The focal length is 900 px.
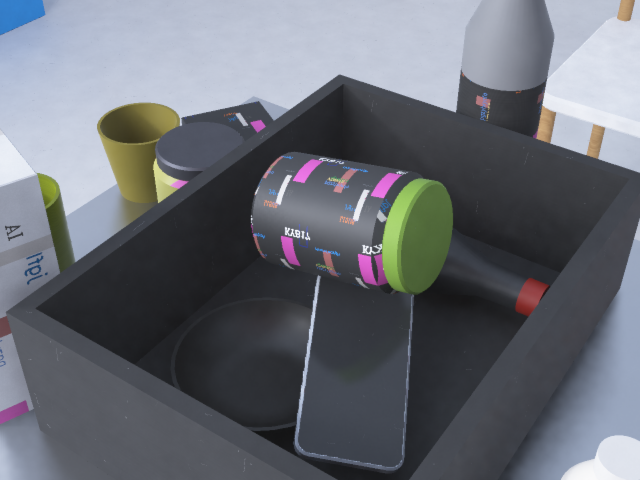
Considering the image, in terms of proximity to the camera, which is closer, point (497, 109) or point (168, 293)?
point (168, 293)

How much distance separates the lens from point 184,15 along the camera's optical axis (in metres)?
2.972

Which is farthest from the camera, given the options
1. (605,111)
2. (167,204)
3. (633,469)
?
(605,111)

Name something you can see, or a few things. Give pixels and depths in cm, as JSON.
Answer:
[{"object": "bowl", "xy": [247, 361], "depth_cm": 71.6}, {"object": "jar", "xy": [353, 222], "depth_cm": 62.1}]

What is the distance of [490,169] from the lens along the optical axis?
0.793 meters

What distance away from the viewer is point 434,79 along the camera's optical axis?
263.6cm

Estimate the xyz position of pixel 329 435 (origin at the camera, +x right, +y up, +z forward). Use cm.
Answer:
(0.7, -13.5, 62.0)

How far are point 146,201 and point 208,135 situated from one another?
12.2 centimetres

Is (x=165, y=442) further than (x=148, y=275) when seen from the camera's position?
No

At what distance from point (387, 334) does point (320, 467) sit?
0.110 m

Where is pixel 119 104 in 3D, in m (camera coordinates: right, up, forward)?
(-0.560, 0.379, 2.516)

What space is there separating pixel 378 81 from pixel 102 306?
2059mm

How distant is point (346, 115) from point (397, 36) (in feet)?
6.818

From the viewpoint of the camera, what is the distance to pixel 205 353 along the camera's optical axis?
2.329ft

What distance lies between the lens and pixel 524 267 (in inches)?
32.04

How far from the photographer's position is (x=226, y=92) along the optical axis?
2.571m

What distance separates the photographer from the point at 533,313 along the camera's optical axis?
0.596 meters

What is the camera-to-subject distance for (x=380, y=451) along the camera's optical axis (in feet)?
2.033
